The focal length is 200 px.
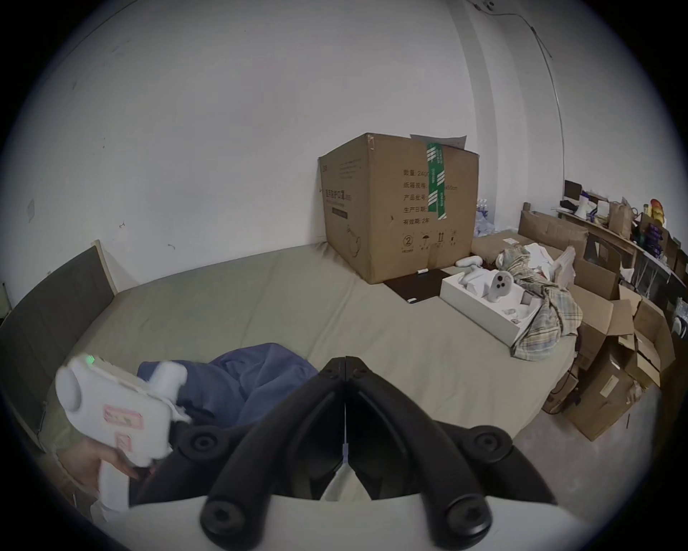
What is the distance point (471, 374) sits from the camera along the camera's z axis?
0.332 m

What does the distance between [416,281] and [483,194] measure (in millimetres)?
1415

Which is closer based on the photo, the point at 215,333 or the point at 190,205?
the point at 215,333

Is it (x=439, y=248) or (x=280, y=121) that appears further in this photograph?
(x=280, y=121)

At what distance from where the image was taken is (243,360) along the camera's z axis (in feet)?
1.301

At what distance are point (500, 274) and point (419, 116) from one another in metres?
1.269

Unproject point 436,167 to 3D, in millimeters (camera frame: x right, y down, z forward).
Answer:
(325, -378, 602)

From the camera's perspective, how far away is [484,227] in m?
0.985

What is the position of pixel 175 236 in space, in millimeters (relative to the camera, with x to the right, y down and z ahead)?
(-941, -222, 872)

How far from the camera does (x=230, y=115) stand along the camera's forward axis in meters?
0.736

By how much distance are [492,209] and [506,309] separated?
149.4 centimetres

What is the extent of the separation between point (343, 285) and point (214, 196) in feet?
2.771

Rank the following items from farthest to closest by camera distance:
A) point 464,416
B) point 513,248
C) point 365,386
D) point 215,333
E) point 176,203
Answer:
point 176,203, point 513,248, point 215,333, point 464,416, point 365,386

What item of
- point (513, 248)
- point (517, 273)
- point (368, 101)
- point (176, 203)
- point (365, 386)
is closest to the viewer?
point (365, 386)

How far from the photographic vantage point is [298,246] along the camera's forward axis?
1.148 metres

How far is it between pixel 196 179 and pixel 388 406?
4.021ft

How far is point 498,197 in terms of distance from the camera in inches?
54.61

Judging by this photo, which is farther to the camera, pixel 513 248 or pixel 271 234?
pixel 271 234

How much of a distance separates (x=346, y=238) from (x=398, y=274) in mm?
278

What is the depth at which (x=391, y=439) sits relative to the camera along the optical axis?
0.179ft

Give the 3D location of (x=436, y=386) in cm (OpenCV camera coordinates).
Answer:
(17.7, 21.0, 32.5)

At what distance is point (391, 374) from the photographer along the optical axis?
1.202 ft

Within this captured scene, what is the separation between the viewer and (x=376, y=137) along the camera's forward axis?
1.659 ft
